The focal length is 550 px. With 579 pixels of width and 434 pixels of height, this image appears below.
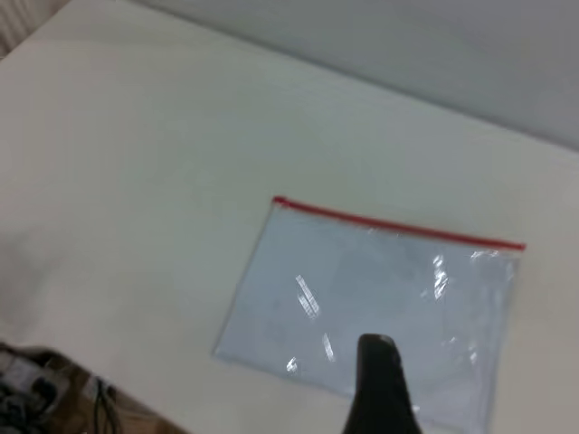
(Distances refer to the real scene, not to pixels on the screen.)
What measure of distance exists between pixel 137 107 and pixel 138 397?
459 millimetres

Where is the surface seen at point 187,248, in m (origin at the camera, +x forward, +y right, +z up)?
(0.732, -0.129, -0.035)

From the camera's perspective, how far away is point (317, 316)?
66.2 centimetres

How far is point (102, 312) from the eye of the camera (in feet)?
2.29

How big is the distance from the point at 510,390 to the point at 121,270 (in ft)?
1.60

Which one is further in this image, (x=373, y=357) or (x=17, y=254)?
(x=17, y=254)

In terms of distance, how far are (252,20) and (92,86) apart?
0.932 feet

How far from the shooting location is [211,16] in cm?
92.9

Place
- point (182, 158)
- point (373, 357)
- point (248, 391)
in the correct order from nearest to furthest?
1. point (373, 357)
2. point (248, 391)
3. point (182, 158)

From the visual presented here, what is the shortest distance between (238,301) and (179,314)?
0.07m

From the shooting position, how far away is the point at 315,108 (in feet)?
2.75

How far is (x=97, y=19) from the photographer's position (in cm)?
100.3

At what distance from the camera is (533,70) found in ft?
2.24

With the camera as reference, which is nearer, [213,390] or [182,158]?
[213,390]

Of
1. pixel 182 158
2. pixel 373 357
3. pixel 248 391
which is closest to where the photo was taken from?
pixel 373 357

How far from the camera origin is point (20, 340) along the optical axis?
0.69 meters

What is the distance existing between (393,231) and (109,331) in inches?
14.93

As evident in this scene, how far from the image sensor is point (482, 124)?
0.79 m

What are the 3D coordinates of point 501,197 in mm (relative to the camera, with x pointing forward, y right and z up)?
(724, 283, 32)

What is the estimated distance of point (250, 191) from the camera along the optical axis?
2.526 feet

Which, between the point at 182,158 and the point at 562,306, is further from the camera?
the point at 182,158

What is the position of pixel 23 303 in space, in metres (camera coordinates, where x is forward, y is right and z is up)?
(0.715, -0.336, -0.105)

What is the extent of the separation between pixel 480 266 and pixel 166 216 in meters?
0.42
